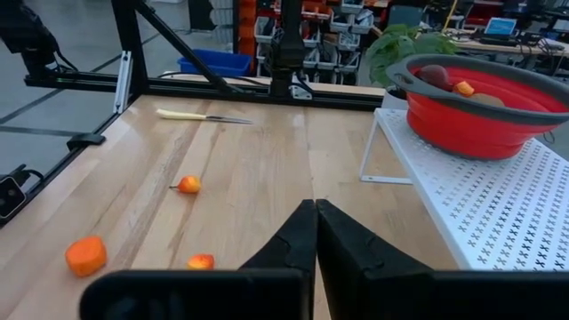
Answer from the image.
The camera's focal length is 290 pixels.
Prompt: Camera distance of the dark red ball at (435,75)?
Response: Approx. 37.4 centimeters.

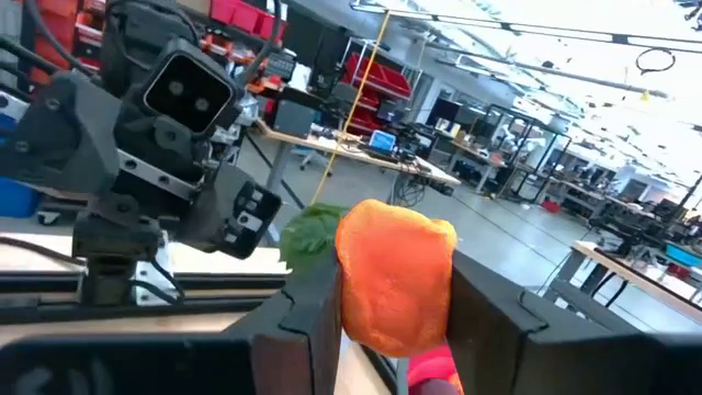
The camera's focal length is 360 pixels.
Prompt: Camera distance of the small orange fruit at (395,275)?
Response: Approx. 9.0 centimeters.

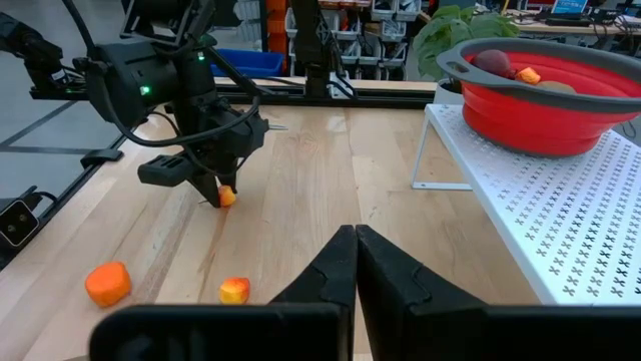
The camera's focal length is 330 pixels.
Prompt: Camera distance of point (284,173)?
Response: Approx. 53.0 centimeters.

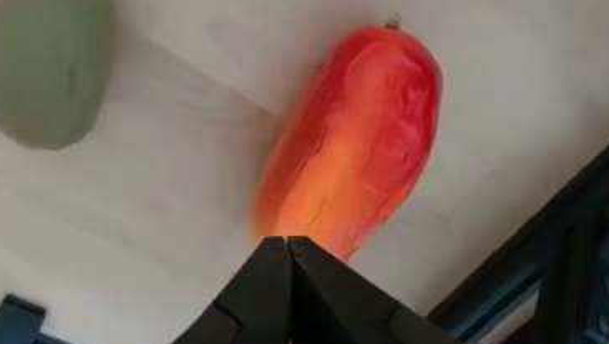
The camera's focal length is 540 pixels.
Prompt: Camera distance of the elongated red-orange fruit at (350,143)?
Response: Approx. 20.4 centimeters.

